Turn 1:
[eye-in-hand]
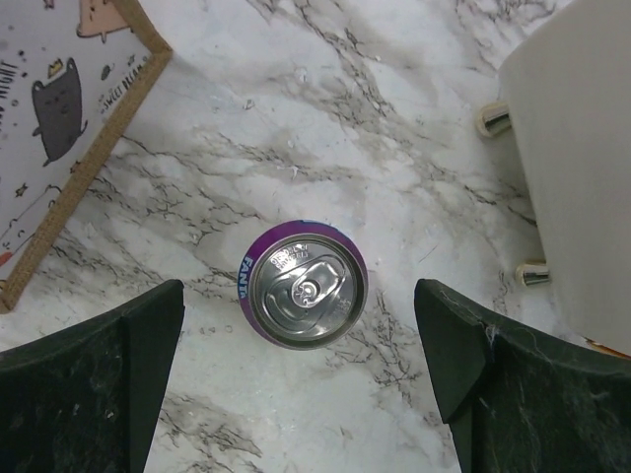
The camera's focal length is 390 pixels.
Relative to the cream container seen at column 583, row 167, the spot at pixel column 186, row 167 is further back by 95 mm.
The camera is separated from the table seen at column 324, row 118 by 291 mm.
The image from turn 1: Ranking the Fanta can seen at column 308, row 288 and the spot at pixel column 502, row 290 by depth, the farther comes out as the spot at pixel column 502, row 290.
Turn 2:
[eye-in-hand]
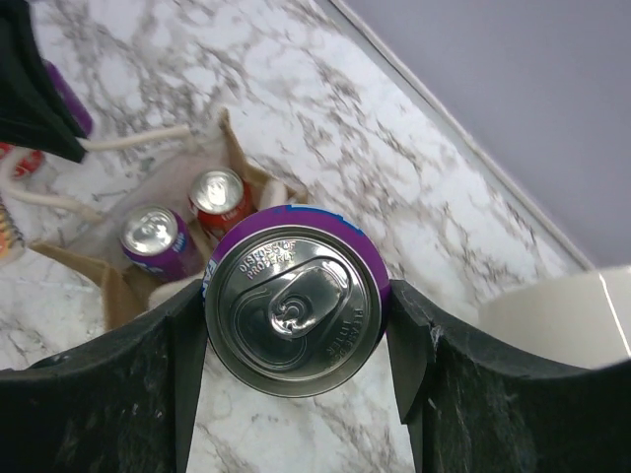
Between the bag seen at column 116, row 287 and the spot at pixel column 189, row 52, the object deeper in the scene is the spot at pixel column 189, row 52.
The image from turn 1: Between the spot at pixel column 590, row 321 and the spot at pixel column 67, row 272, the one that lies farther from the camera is the spot at pixel column 67, row 272.
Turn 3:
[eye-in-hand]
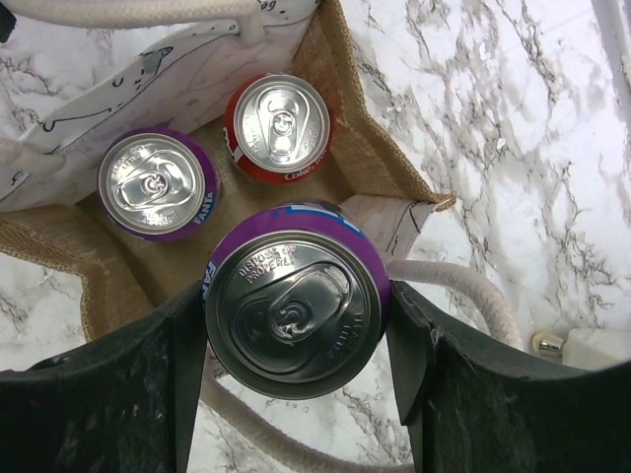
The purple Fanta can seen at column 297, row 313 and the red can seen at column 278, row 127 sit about 131 mm from each other.
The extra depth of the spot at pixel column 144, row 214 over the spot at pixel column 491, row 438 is 145 mm.
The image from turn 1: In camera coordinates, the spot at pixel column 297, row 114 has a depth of 288 mm.
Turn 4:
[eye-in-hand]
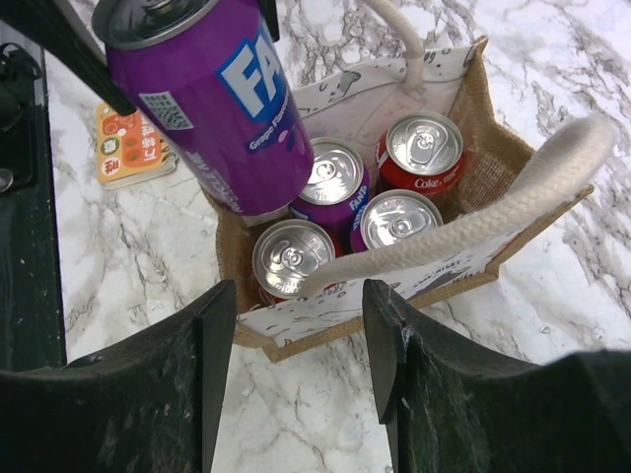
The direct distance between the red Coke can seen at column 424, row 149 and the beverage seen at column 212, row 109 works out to 169 mm.
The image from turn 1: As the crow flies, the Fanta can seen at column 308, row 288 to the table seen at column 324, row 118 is 159 mm.
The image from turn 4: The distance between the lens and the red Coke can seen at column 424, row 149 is 272 mm.
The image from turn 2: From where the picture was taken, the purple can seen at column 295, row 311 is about 117 mm away.
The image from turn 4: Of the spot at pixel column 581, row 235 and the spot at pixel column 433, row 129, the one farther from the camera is the spot at pixel column 581, row 235.
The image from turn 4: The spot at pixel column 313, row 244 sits 253 mm from the camera.
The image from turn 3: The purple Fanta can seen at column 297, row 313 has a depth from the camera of 117 mm.
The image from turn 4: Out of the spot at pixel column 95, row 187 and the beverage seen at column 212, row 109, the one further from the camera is the spot at pixel column 95, row 187.
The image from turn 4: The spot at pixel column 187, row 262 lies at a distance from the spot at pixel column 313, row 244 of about 174 mm.
